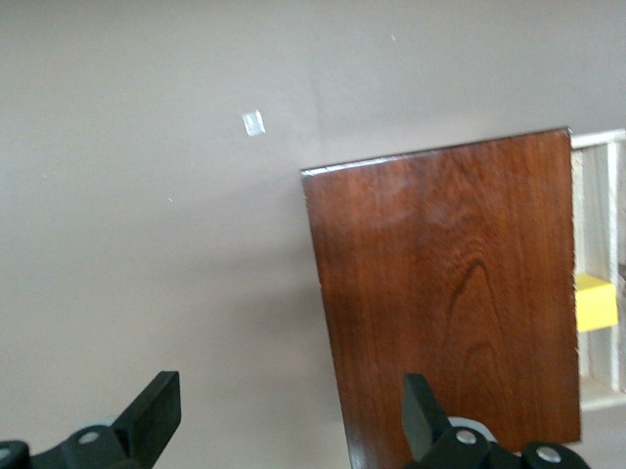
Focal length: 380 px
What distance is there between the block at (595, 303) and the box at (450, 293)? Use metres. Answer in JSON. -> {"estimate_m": 0.192}
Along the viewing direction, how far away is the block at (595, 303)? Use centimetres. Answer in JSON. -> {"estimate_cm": 42.8}
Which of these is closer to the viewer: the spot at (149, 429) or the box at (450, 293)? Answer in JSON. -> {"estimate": "spot at (149, 429)"}
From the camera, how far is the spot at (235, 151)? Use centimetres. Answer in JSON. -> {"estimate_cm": 54.9}
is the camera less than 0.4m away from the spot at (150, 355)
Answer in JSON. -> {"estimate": false}
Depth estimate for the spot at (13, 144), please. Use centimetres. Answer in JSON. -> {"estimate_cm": 53.8}
